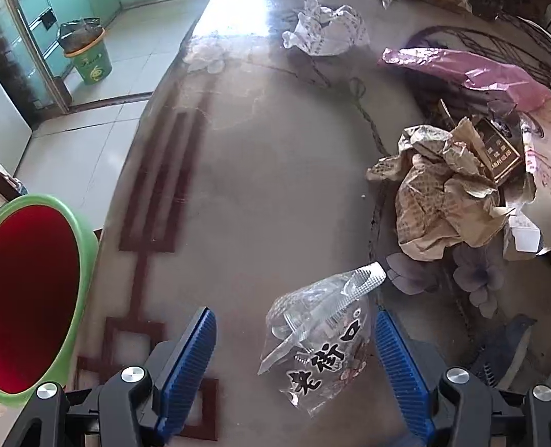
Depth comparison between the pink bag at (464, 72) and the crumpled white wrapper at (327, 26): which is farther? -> The crumpled white wrapper
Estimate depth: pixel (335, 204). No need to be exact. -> Around 8 inches
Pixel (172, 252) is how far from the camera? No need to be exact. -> Around 7 inches
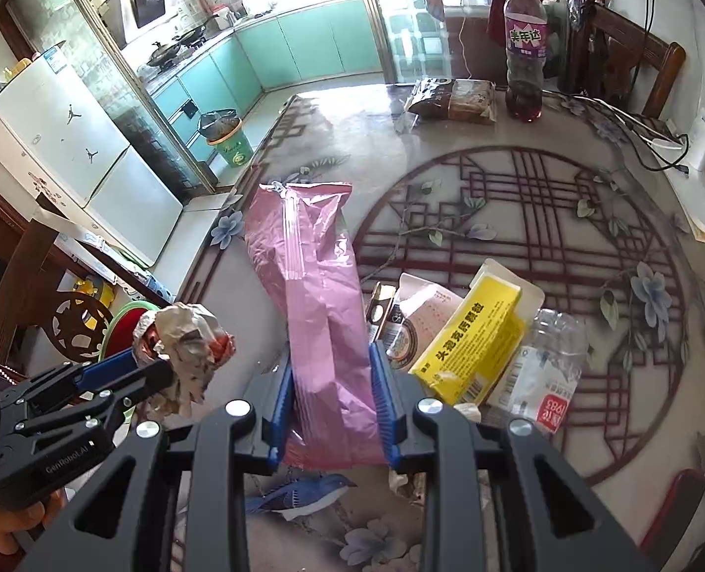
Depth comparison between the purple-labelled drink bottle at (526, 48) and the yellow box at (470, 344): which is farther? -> The purple-labelled drink bottle
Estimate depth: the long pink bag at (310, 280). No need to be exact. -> Around 5 inches
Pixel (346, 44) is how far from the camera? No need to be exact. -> Around 74 inches
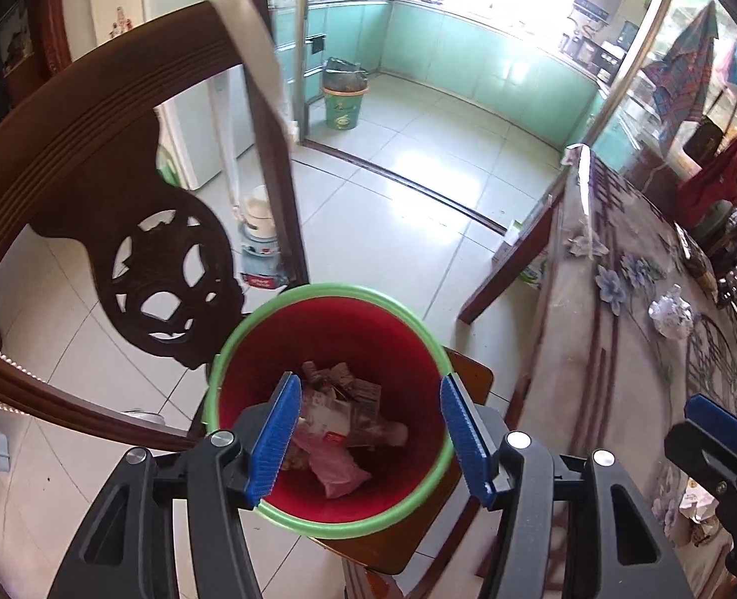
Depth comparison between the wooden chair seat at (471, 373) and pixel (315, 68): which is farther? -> Pixel (315, 68)
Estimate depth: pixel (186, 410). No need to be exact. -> Around 33 inches
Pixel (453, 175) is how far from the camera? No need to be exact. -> Around 59 inches
